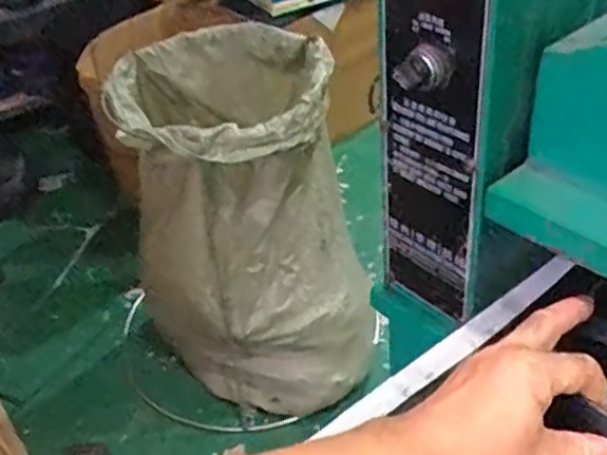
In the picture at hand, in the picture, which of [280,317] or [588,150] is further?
[280,317]

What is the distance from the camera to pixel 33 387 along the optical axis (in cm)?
187.7

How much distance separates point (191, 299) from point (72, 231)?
0.983m

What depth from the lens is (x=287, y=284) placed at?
168.0cm

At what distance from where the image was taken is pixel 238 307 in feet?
5.403

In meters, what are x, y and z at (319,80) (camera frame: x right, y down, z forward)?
(0.034, -0.319, 1.526)

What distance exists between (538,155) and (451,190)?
7.5 cm

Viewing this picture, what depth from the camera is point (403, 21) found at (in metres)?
0.491

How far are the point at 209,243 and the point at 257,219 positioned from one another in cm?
12.0

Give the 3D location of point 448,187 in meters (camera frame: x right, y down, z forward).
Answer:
(0.109, -0.030, 0.533)

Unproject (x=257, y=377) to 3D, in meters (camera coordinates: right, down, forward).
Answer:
(-0.114, 0.367, 1.715)

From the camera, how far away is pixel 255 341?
1678 mm

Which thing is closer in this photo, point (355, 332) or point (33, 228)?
point (355, 332)

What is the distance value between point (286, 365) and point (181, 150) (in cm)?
64.1

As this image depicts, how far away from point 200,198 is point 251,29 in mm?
523

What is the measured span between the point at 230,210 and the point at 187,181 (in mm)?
116

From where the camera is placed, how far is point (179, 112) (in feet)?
6.706

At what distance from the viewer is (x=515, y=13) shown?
0.442 metres

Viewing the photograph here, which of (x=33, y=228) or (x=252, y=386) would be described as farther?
(x=33, y=228)

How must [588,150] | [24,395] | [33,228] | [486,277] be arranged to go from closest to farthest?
[588,150] → [486,277] → [24,395] → [33,228]

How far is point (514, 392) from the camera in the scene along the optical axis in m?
0.381

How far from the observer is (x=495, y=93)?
0.466 m

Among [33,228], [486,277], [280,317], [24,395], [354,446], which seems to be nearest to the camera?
[354,446]
